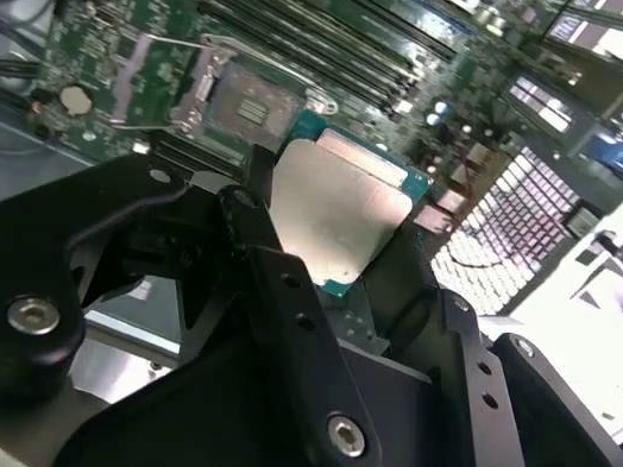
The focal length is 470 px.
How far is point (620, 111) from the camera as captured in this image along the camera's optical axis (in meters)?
0.221

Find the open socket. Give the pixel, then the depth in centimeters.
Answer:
(237, 102), 32.7 centimeters

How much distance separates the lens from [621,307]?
1.458 ft

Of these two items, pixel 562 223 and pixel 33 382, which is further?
pixel 562 223

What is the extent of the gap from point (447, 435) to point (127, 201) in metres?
0.072

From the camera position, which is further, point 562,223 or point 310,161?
point 562,223

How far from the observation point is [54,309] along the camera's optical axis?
0.062m

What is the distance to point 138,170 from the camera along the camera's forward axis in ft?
0.333

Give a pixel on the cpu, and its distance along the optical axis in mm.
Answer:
[339, 209], 142 mm

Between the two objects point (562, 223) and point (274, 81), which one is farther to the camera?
point (274, 81)

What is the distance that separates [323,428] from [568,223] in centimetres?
20.6

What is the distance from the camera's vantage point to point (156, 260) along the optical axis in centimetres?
10.2

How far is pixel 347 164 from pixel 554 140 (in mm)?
174

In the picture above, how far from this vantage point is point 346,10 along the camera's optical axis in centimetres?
29.8

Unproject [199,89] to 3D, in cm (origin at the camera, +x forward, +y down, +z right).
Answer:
(31.8, -9.9, -7.7)

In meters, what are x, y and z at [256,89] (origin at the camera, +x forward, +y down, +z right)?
(0.322, -0.099, -0.038)

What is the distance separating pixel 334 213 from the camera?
0.143 metres

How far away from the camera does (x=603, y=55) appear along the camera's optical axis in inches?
9.62

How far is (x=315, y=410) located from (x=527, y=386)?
0.063 m
